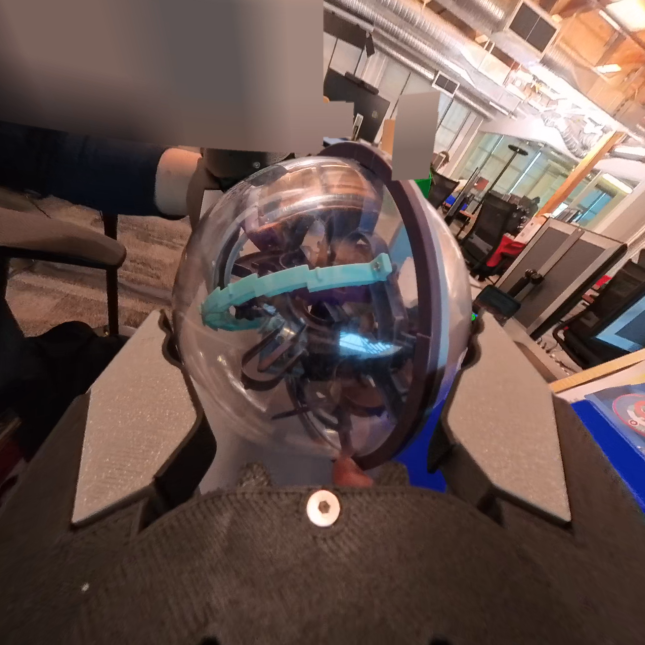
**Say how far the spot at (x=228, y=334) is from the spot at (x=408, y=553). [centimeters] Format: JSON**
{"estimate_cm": 8.7}

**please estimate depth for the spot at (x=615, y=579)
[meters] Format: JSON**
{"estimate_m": 0.045}

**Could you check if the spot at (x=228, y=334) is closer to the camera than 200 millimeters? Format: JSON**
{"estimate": true}

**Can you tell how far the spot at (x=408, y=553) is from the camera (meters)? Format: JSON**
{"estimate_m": 0.044}

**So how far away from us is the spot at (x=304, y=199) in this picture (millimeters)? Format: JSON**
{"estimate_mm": 109}

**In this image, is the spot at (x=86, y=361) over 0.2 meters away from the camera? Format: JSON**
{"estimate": true}

